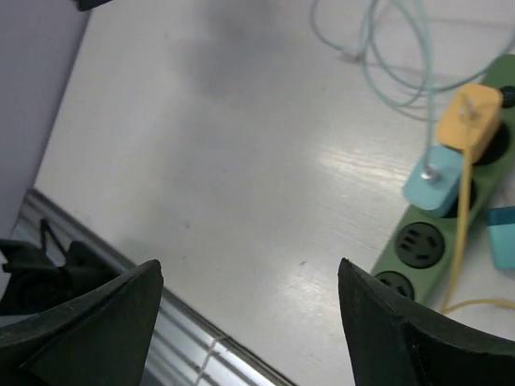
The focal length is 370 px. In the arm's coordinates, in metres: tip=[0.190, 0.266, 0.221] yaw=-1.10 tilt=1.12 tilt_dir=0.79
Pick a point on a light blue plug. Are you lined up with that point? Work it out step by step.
Light blue plug: pixel (434, 196)
Where the gripper would land if it went straight down: (390, 275)
Offset right in the image: about 0.050 m
Offset up in the image: about 0.051 m
Image right, in the arm's axes = (cos(yaw), sin(yaw)) = (cos(-1.10), sin(-1.10)) = (0.454, -0.891)
Image up, in the arm's axes = (-sin(yaw), cos(yaw)) = (0.891, 0.454)
Move = offset right * image right + offset up * image up = 0.050 * (0.454, -0.891) + 0.051 * (0.891, 0.454) = (0.068, -0.021) m
Goal = tip + move = (0.190, 0.266) + (0.068, -0.021) = (0.258, 0.245) m
Length of the move = sqrt(0.068^2 + (-0.021)^2) = 0.071 m
Lined up (within 0.02 m)? 0.071 >= 0.02, so no
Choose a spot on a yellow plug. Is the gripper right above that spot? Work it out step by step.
Yellow plug: pixel (472, 136)
Where the gripper would land if it went straight down: (390, 275)
Offset right in the image: about 0.075 m
Offset up in the image: about 0.088 m
Image right, in the arm's axes = (cos(yaw), sin(yaw)) = (cos(-1.10), sin(-1.10)) = (0.454, -0.891)
Image up, in the arm's axes = (-sin(yaw), cos(yaw)) = (0.891, 0.454)
Move = offset right * image right + offset up * image up = 0.075 * (0.454, -0.891) + 0.088 * (0.891, 0.454) = (0.112, -0.027) m
Goal = tip + move = (0.190, 0.266) + (0.112, -0.027) = (0.302, 0.239) m
Length of the move = sqrt(0.112^2 + (-0.027)^2) = 0.115 m
Lined up (within 0.02 m)? 0.115 >= 0.02, so no
